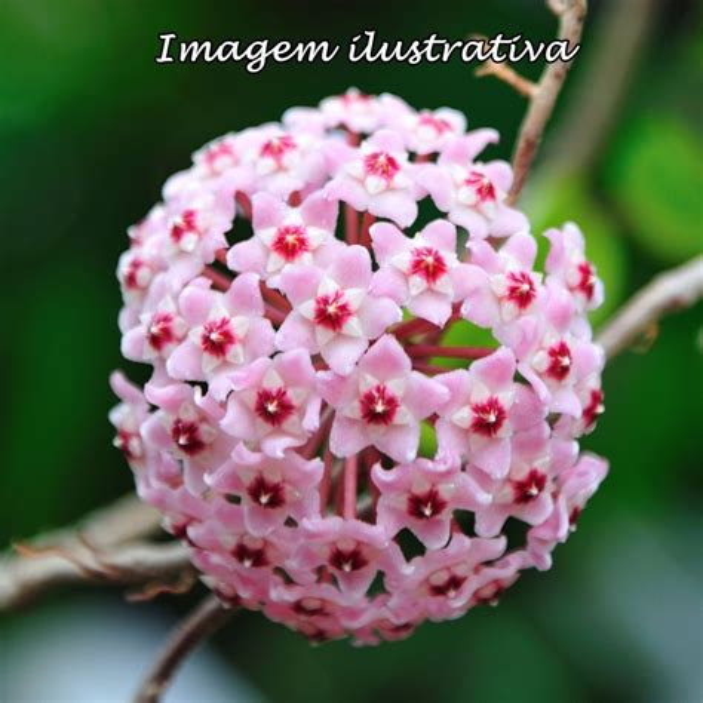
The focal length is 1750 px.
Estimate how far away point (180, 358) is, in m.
0.248
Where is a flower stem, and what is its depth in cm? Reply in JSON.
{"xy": [447, 352], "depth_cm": 25.7}
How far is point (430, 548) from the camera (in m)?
0.249
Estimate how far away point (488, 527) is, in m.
0.251
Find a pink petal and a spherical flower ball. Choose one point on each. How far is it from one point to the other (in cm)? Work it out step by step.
Pink petal: at (386, 359), depth ≈ 24.1 cm
Spherical flower ball: at (356, 371), depth ≈ 24.2 cm
Offset across the image ≈ 0.4 cm
Depth offset = 24.2 − 24.1 = 0.1 cm
Total distance = √(offset across the image² + depth offset²) = √(0.4² + 0.1²) = 0.4 cm
